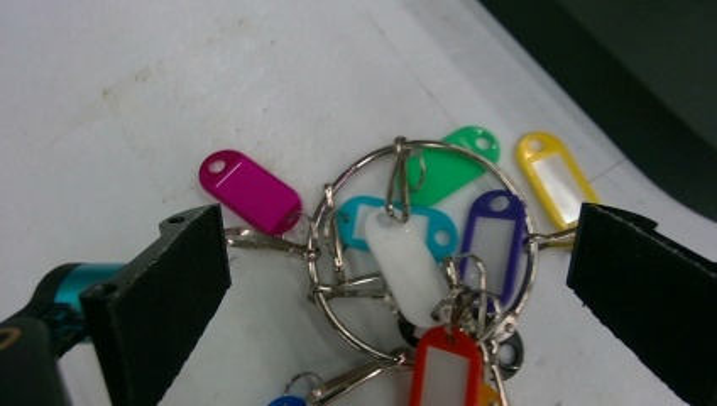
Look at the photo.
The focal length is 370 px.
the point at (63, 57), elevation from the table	0.0 centimeters
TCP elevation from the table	3.6 centimeters
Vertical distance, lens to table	14.5 centimeters
